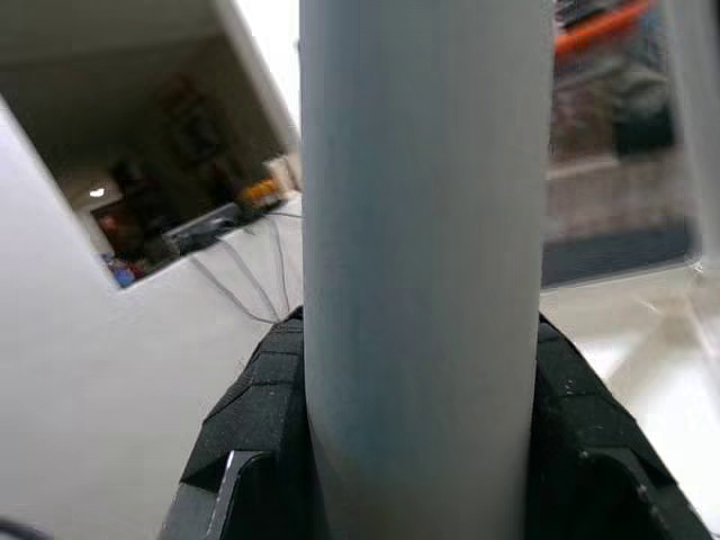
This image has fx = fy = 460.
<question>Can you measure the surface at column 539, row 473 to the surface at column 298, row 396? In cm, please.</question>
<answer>3.6 cm.</answer>
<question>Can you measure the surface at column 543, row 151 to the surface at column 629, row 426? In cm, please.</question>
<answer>3.8 cm.</answer>
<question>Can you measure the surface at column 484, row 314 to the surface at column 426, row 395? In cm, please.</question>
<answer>1.2 cm.</answer>
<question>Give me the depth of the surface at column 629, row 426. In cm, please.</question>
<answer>5.9 cm.</answer>
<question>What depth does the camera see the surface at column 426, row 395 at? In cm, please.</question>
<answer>5.6 cm.</answer>
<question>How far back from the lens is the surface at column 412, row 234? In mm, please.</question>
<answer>55 mm.</answer>
